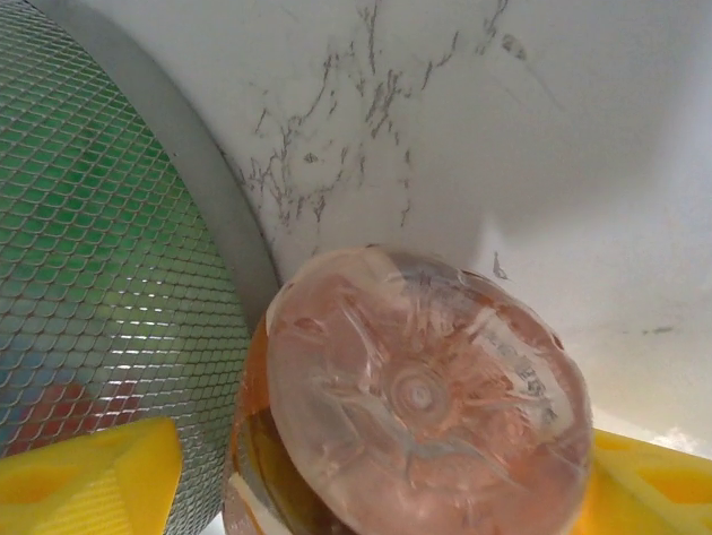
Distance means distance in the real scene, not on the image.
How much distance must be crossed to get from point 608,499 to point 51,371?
10.3 centimetres

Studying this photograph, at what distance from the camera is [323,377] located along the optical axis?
2.59 inches

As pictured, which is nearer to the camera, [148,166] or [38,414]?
[38,414]

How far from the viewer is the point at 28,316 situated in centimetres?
8.6

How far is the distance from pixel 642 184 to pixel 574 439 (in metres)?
0.044

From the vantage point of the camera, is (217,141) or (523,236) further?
(217,141)

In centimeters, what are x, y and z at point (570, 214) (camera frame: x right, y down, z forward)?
(4.1, -1.0, 8.4)

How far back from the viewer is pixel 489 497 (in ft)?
0.204

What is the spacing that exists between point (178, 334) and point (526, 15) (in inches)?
3.92

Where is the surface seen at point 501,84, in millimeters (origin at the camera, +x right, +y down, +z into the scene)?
(27, -34, 82)

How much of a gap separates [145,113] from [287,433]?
0.321ft

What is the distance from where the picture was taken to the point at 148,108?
4.71 inches

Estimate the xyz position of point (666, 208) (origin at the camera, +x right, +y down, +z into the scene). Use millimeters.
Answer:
(53, -10, 75)

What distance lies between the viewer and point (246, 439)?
6.8 centimetres

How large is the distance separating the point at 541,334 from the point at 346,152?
6.0cm

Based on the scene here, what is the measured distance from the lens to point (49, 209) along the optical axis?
0.307 ft

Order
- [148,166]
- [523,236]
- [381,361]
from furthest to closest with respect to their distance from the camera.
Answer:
[148,166] → [523,236] → [381,361]

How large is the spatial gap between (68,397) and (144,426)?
0.019 meters

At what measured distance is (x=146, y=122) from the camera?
11.7 centimetres

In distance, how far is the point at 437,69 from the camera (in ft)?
0.286

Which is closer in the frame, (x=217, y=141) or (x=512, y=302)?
(x=512, y=302)

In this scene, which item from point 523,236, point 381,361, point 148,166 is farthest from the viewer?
point 148,166

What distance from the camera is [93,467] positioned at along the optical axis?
0.069m
